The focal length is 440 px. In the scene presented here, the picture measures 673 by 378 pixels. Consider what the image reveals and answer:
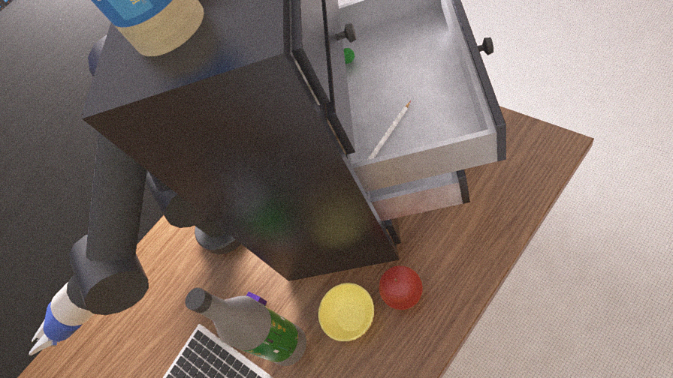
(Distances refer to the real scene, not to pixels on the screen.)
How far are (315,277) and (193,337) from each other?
0.272 meters

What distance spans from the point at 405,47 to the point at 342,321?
514 mm

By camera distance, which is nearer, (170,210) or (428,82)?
(428,82)

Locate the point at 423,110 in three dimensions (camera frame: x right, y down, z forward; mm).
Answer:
(140, -127, 709)

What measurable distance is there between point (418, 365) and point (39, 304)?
1116 millimetres

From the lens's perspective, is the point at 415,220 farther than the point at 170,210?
Yes

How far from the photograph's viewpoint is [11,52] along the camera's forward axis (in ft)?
3.125

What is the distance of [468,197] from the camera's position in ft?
2.304

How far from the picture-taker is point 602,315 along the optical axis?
145.8cm

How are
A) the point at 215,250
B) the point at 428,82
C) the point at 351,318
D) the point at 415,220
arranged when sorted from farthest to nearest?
1. the point at 215,250
2. the point at 415,220
3. the point at 351,318
4. the point at 428,82

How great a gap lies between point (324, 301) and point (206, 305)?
0.278m

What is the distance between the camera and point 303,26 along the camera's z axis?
0.454m

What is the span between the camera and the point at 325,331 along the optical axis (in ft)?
2.539

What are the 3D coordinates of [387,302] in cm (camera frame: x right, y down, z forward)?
(8.9, 19.6, 75.3)

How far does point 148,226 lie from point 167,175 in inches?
37.74

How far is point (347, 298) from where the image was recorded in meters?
0.822

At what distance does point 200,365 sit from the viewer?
0.840 m

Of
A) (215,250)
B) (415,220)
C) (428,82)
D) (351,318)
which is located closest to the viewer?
(428,82)

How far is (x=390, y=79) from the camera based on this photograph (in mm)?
766

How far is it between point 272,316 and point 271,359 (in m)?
0.098

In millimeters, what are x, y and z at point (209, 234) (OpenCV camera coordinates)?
(-276, 99, 950)

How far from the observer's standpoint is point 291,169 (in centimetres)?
56.0

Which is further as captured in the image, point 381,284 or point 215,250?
point 215,250
